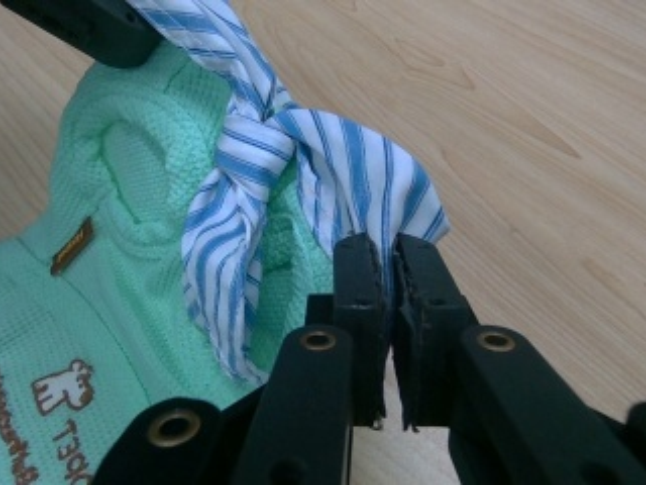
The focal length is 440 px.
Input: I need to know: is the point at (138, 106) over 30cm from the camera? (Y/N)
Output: N
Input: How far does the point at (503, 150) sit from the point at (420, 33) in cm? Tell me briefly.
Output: Somewhere around 10.2cm.
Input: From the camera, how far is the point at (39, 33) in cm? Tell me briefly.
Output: That's 29.2cm.
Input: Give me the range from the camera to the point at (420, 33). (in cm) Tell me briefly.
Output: The depth is 27.9cm.
